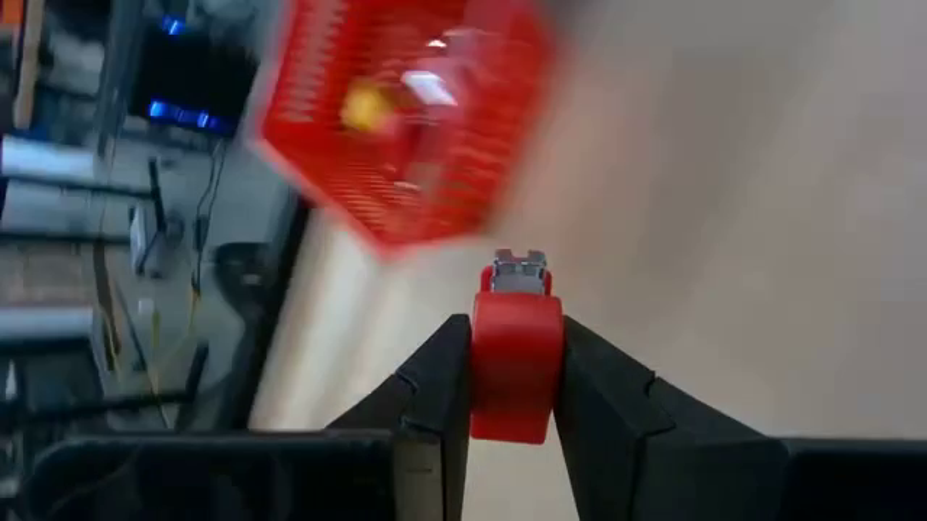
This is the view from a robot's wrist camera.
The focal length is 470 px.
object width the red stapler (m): 0.017
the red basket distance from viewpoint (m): 0.251
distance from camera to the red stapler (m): 0.087
